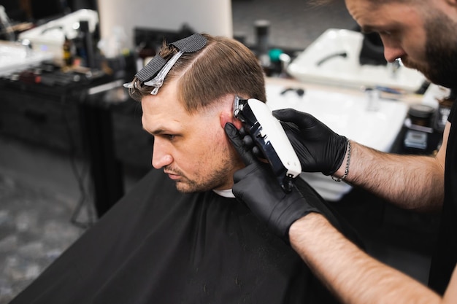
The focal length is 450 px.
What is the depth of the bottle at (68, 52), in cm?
311.3
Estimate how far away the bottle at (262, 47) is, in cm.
268.9
